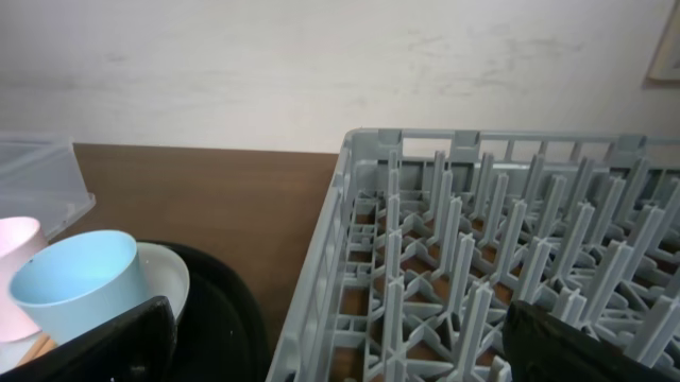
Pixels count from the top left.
Which of the spot at 275,149 and the spot at 249,200 is the camera farther from? Answer: spot at 275,149
Distance between the spot at 170,85 and the spot at 29,296 please
Give it in centimetres. Answer: 49.1
So is the spot at 446,362 further from the camera than 15 centimetres, would you say? Answer: yes
Say which is nearer to the lens: the spot at 244,28 or the spot at 587,151. Answer: spot at 587,151
Quick check: how far is the spot at 275,149 from the spot at 249,200 (centimetres)? Answer: 18.4
In this picture, how far from the camera is the spot at 170,85 (centimetres)? Answer: 63.2
How far does the camera sit from the spot at 29,296 (centimetres)? Answer: 23.1
How far is it from the spot at 587,151 over to the spot at 446,362 (centimetres)? Answer: 35.7
